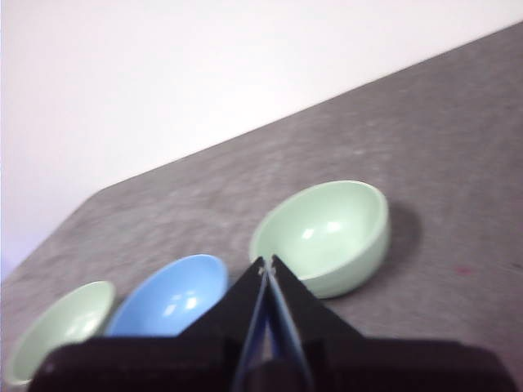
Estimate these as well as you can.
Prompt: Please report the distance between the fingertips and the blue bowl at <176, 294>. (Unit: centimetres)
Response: 31.9

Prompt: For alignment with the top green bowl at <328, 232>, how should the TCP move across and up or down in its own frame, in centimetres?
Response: 6.7 to the right and 11.3 down

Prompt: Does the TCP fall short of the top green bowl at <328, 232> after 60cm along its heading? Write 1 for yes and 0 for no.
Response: 0

